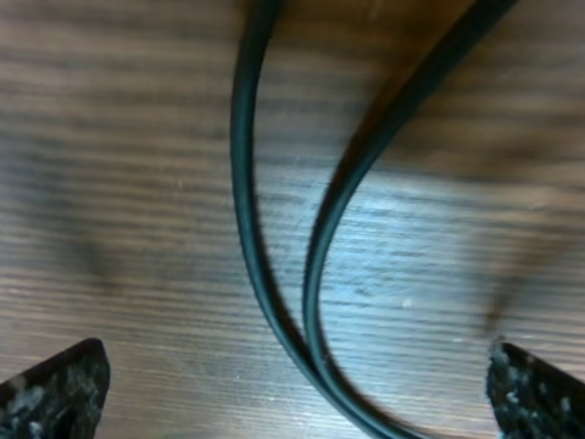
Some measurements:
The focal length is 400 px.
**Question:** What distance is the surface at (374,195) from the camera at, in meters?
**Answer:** About 0.077 meters from the camera.

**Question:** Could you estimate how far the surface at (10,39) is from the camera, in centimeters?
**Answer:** That's 6.7 centimeters.

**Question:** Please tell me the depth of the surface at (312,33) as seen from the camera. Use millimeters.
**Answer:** The surface at (312,33) sits about 61 millimeters away.

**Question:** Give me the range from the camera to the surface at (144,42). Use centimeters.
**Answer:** I'd say 6.5 centimeters.

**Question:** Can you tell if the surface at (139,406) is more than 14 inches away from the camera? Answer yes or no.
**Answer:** No

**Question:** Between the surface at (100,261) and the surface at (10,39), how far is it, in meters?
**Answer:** It comes to 0.051 meters.

